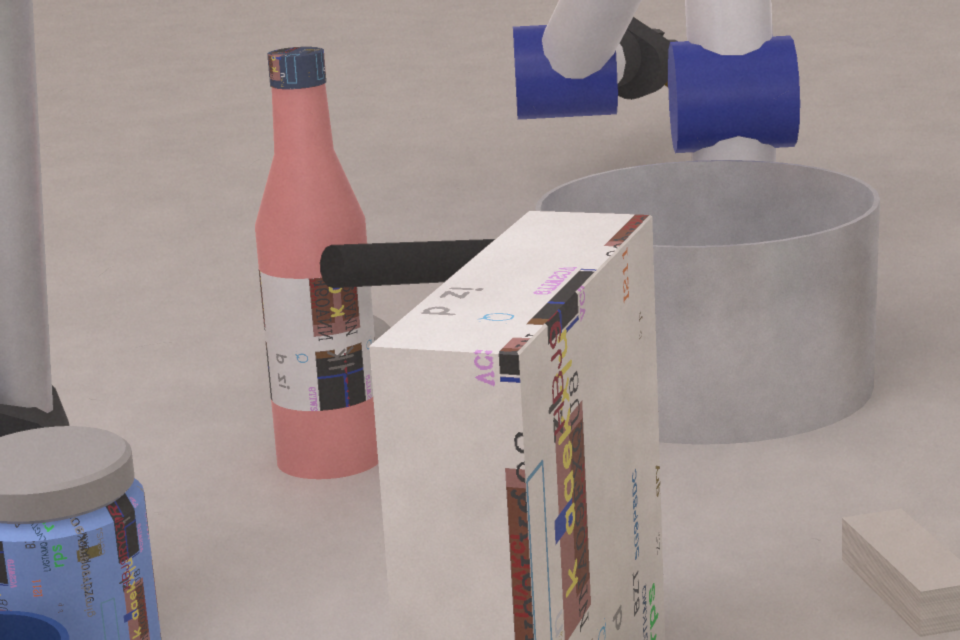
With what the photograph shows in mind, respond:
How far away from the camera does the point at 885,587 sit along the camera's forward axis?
35.69 inches

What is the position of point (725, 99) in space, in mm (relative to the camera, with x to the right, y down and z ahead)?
(159, -143, 1284)

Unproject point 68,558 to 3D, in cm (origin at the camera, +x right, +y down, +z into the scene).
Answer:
(-15.7, 9.1, 75.5)

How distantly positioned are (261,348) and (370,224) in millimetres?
308

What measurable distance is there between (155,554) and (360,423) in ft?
0.468

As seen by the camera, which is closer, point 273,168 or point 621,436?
point 621,436

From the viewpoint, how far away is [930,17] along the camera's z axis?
7.761ft

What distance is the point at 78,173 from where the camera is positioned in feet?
6.014

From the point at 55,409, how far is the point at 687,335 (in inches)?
14.38

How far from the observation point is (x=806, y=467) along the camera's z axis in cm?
106.7

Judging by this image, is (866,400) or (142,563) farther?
(866,400)

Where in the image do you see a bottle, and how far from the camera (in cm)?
(296, 292), 105.7 cm

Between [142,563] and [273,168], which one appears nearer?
[142,563]

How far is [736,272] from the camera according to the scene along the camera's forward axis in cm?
107.2

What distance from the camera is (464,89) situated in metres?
2.108

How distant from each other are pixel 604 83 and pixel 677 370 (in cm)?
49.7

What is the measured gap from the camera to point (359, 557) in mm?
989

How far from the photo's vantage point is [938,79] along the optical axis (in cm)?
201.9
